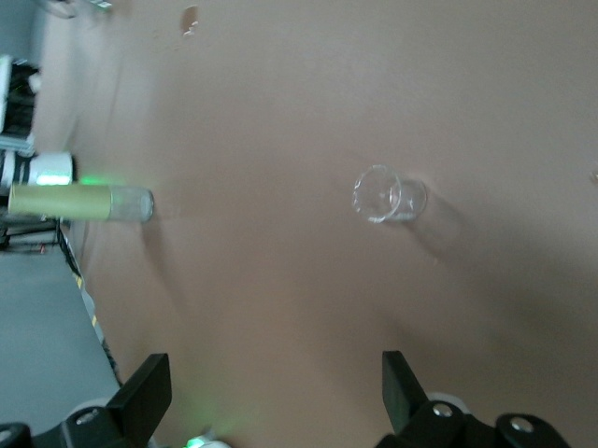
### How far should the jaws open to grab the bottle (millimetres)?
68 mm

